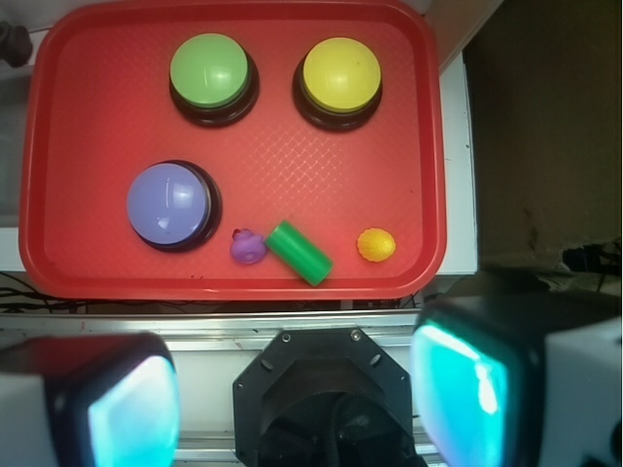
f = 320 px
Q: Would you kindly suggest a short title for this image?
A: Buttons and Toys on a Tray
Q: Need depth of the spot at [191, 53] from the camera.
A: 28.1 cm
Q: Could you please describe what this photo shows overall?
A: A red tray holds three dome-topped push buttons along with a few small colourful objects, including a green cylinder. Below the tray are metal rails and a black mounting plate. Two glowing blue-green shapes, probably the gripper's fingertips, reach in from the bottom of the view.
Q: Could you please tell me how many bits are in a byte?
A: Eight bits
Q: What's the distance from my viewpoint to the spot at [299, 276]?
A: 30.6 cm
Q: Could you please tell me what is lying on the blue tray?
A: The tray is actually red.
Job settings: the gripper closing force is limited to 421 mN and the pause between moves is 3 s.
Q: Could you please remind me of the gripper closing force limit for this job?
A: The gripper closing force is limited to 421 mN.
